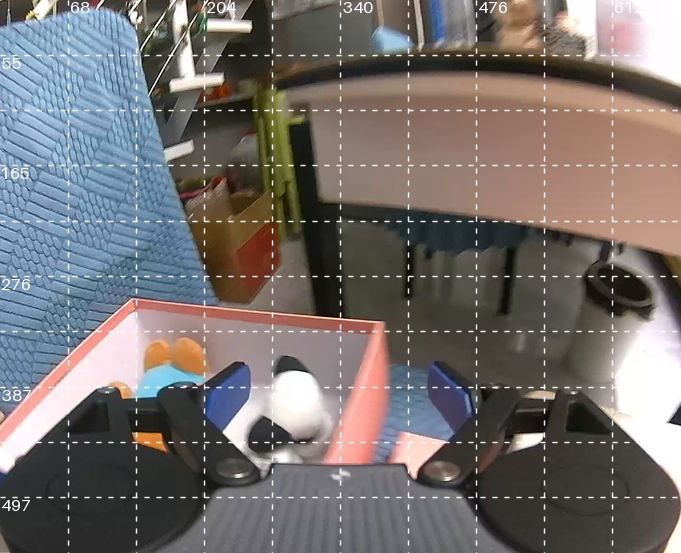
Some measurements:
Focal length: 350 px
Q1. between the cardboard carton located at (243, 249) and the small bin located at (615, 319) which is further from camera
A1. cardboard carton

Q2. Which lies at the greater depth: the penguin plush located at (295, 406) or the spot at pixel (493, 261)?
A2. spot at pixel (493, 261)

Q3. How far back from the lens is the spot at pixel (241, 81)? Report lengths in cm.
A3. 193.9

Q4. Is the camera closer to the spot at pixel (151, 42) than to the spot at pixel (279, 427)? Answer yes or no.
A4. No.

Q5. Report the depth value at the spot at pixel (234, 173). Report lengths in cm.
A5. 216.6

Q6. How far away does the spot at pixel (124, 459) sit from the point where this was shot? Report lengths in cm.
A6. 4.9

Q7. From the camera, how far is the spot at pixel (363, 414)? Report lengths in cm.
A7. 24.0

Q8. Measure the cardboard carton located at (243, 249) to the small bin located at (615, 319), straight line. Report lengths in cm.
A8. 121.2

